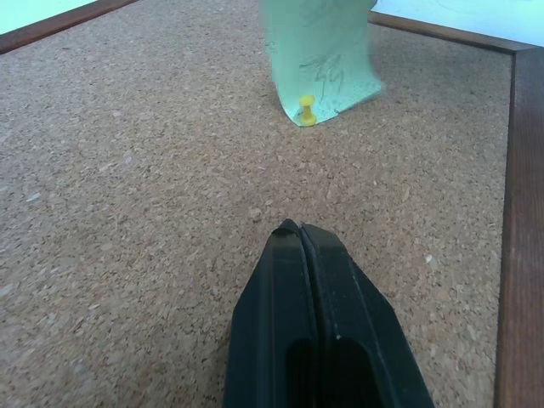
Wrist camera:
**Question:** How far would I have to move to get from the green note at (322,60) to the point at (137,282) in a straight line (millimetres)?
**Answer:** 113

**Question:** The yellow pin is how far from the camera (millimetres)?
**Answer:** 150

